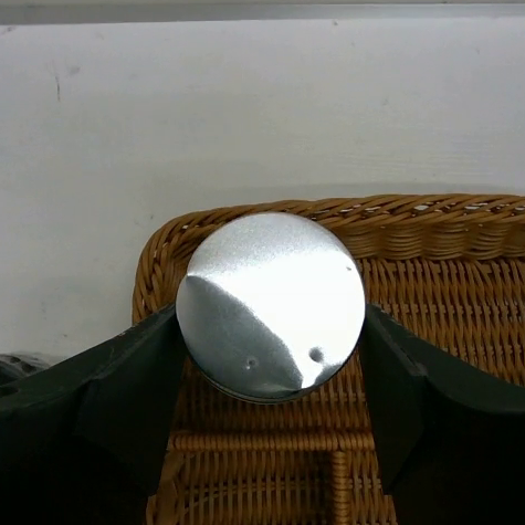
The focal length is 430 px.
the depth at the brown wicker tray?
A: 0.247 meters
B: 0.404 meters
C: 0.152 meters
D: 0.659 meters
Answer: A
How about the silver-capped bottle, does it exceed 0.1 meters across?
A: No
B: Yes
Answer: A
